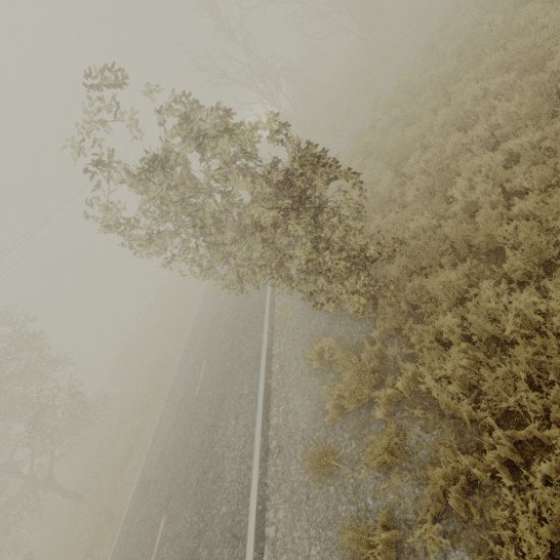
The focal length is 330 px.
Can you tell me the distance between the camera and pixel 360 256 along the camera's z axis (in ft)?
17.7

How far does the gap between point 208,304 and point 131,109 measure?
12150 mm

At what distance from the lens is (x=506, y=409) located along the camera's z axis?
3.68 metres

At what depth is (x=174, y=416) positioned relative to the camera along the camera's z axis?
38.8ft

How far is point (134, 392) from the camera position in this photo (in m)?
20.1

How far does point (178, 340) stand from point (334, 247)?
15721 millimetres

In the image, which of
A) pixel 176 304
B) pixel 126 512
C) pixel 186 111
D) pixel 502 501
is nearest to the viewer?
pixel 502 501

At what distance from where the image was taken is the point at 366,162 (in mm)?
10503

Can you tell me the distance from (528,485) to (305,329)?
5.35 metres

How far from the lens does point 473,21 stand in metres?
9.68

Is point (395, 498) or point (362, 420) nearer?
point (395, 498)

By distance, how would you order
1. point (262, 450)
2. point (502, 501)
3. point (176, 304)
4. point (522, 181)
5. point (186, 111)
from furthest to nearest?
point (176, 304) → point (262, 450) → point (186, 111) → point (522, 181) → point (502, 501)

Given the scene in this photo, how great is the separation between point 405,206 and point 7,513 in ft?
72.4

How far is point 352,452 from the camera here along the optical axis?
16.8 feet

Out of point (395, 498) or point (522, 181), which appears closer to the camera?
point (395, 498)

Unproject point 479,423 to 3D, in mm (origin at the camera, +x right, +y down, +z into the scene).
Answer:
(2452, 1750, 4047)

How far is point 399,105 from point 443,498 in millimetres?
10584

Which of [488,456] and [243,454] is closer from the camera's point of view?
[488,456]

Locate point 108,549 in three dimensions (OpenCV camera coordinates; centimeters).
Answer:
(-533, 835, 1054)

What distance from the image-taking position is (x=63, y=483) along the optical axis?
2194 cm
